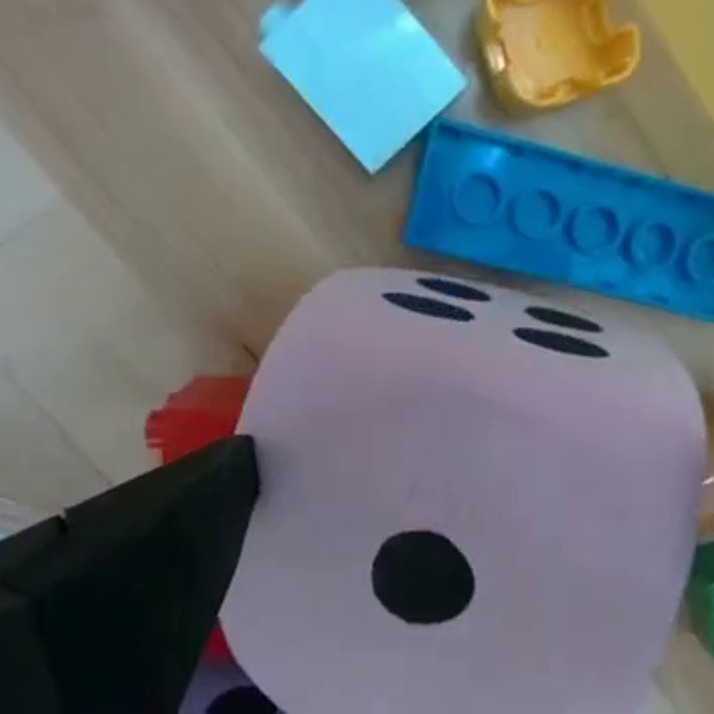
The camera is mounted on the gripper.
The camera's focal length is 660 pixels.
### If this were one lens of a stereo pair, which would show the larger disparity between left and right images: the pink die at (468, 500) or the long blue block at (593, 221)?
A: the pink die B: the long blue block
A

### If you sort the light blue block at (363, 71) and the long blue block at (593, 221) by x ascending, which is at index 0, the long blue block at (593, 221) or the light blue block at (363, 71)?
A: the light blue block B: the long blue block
A

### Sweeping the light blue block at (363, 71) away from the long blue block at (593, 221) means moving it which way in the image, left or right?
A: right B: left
B

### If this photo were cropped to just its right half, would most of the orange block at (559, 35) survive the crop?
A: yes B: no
A

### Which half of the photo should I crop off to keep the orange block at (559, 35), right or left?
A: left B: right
A

